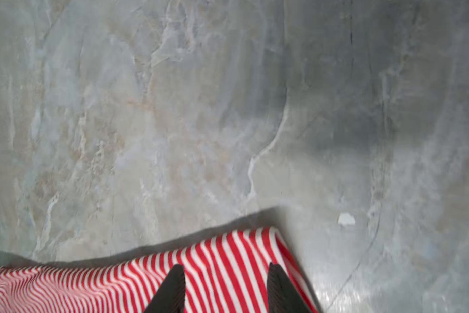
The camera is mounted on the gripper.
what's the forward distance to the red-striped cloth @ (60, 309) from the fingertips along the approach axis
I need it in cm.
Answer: 9.7 centimetres along the approach axis.
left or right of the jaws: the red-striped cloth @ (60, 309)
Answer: That's left.
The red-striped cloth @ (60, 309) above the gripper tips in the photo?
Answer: No.
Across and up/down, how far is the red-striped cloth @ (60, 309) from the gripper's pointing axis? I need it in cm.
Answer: Shift 19.0 centimetres left and 19.1 centimetres down.
